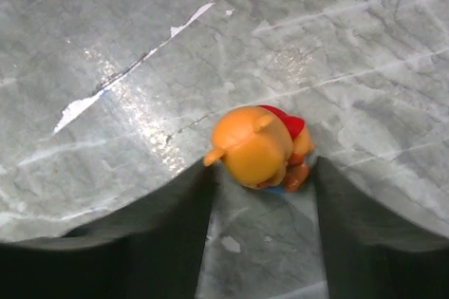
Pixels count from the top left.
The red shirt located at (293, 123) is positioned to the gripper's right.
